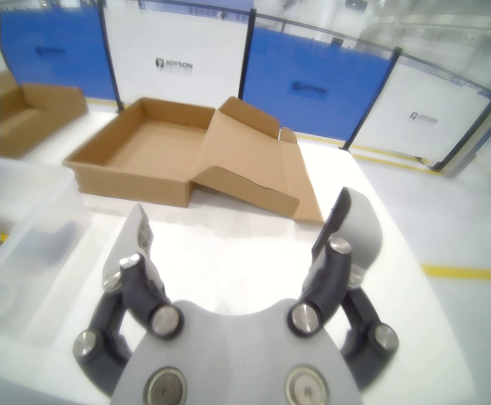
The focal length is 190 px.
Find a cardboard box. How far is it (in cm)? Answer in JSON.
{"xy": [159, 148], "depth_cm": 45.8}
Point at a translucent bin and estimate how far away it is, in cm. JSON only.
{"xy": [45, 217], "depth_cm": 20.3}
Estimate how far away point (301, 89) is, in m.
2.045
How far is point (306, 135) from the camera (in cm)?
244.7
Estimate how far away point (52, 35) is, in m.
1.801
